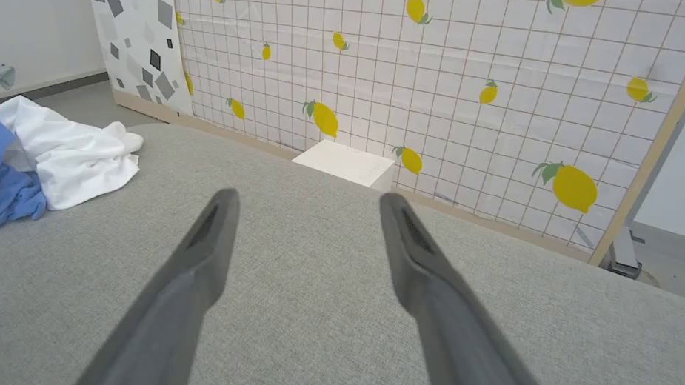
Question: Tell me how far it is between the surface at (602, 168) and the surface at (478, 58). I need it in centimetres.
Answer: 31.2 cm.

Question: Can you tell me whether the surface at (602, 168) or the surface at (269, 70) is closer to the camera?
Answer: The surface at (602, 168).

Question: Please tell me the depth of the surface at (158, 346) as seen from the camera. I need it in centimetres.
Answer: 6.5 cm.

